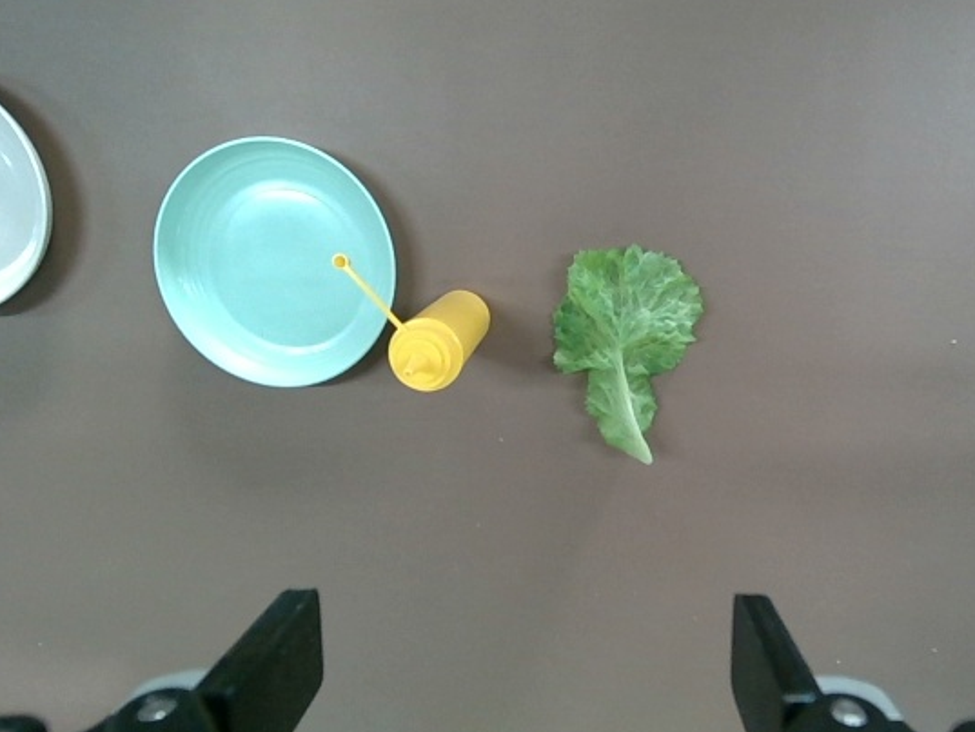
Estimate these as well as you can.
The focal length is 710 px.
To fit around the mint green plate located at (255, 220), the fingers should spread 19.5 cm.
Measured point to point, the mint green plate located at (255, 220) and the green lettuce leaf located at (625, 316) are 31.0 cm apart.
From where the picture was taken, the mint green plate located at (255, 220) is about 56.7 cm away.
